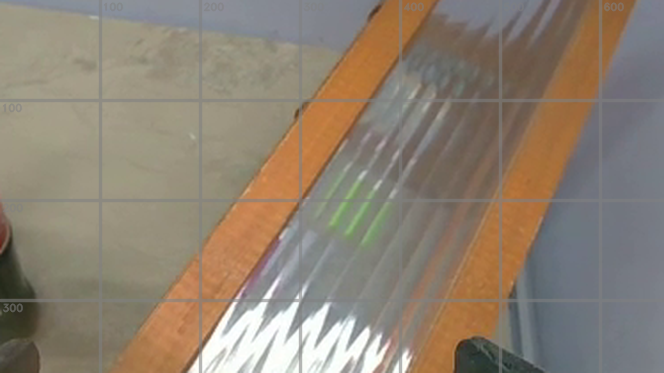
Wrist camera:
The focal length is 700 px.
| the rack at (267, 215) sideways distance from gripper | 0.3 inches right |
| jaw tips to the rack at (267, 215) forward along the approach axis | 4.0 inches |
